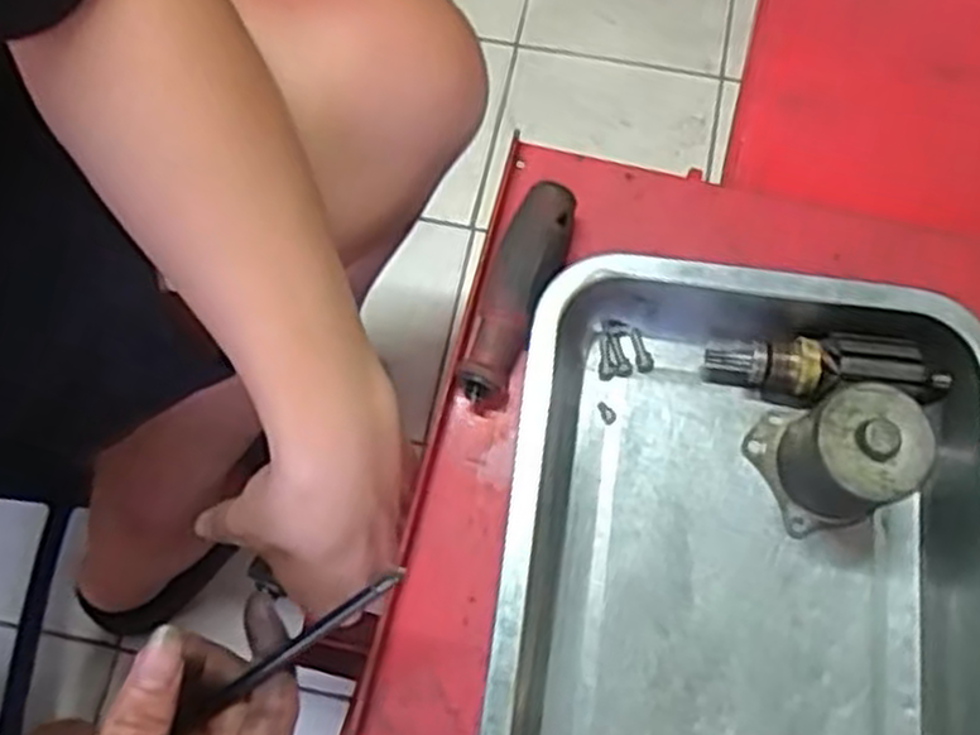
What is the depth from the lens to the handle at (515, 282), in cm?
46.7
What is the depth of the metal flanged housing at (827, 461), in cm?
41.6
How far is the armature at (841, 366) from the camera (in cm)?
45.1
